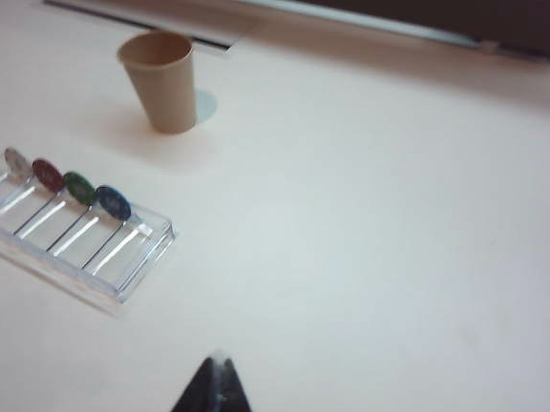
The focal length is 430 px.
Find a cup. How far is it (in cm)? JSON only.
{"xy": [159, 81], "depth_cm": 42.6}
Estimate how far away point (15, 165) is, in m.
0.43
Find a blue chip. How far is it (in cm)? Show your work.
Position in the image: (112, 202)
Edge pixels: (98, 187), (129, 218)
Apparent size = sqrt((129 - 98)**2 + (218 - 187)**2) = 44 px
True size ~ 3.9 cm
Distance from the camera = focal length * true size / apparent size = 430 * 3.9 / 44 = 38.1 cm
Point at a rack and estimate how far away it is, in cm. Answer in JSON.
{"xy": [63, 235], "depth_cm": 38.9}
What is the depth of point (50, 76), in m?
0.57
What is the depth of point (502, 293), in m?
0.34
